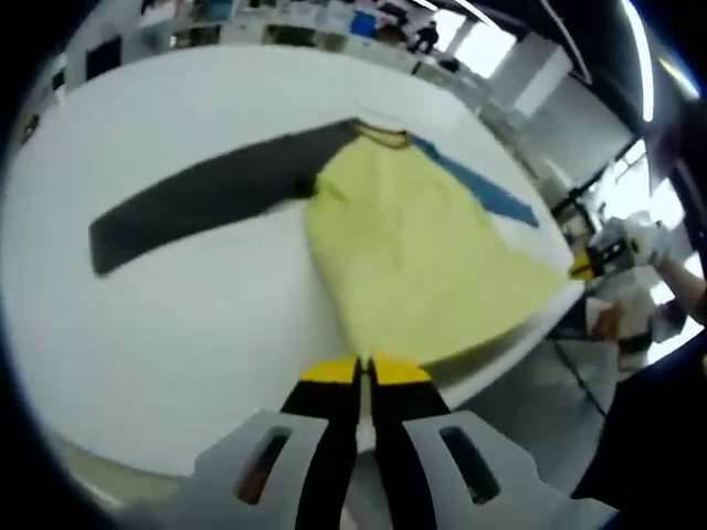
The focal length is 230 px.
The point at x=263, y=317 has a depth from the camera of 19.3 cm.
The point at x=508, y=192 has a depth from the camera of 54.8 cm.
The point at x=467, y=220 has a depth from the camera of 36.7 cm.
